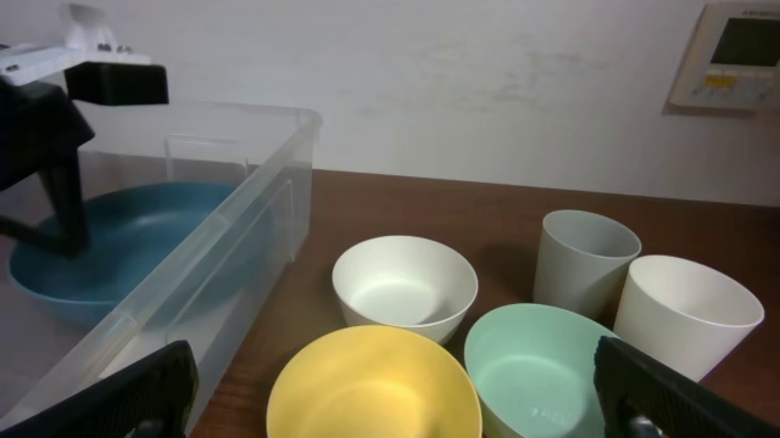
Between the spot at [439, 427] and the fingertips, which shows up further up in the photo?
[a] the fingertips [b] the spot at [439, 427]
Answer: [a]
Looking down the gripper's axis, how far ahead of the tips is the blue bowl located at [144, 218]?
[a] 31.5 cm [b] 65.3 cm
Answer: [a]
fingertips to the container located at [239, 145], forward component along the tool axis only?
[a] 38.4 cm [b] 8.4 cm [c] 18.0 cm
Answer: [a]
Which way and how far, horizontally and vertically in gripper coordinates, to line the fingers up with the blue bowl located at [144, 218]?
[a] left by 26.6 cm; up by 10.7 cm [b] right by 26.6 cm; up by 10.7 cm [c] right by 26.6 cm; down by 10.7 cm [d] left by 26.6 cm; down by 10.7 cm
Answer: [d]
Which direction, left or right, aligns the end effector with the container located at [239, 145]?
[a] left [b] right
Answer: [a]
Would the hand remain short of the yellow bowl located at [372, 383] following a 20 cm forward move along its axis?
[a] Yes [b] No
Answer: [b]
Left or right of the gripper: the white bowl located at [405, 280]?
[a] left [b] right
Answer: [b]
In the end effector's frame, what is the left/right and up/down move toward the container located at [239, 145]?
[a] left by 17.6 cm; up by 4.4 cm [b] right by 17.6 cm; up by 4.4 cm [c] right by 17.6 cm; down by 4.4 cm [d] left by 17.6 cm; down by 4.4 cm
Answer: [d]
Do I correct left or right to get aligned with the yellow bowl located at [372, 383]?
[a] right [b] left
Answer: [b]
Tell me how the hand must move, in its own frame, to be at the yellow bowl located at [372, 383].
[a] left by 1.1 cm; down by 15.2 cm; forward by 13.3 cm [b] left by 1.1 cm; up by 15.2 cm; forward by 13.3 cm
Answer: [a]
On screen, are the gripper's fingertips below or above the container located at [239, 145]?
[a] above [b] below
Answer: [b]
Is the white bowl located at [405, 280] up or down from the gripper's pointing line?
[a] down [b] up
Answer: [a]
